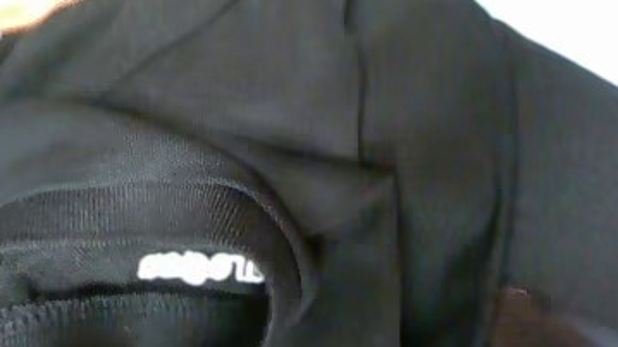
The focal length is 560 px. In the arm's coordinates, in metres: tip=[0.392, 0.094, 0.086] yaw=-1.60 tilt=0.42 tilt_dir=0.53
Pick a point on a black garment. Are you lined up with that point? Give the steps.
Black garment: at (276, 110)
Going straight down, the gripper lands at: (303, 207)
Error right in the picture ≈ -0.010 m
Error up in the picture ≈ 0.029 m
Picture right, in the arm's axes = (cos(yaw), sin(yaw)) = (cos(-1.60), sin(-1.60)) = (-0.029, -1.000)
Picture up, in the arm's axes = (-sin(yaw), cos(yaw)) = (1.000, -0.029)
Move = error right × picture right + error up × picture up = -0.010 × (-0.029, -1.000) + 0.029 × (1.000, -0.029) = (0.029, 0.009) m
Target = tip + move = (0.392, 0.094) + (0.029, 0.009) = (0.421, 0.103) m
Length of the move = √(0.029² + 0.009²) = 0.030 m
Lined up (within 0.02 m)? 0.030 ≥ 0.02, so no
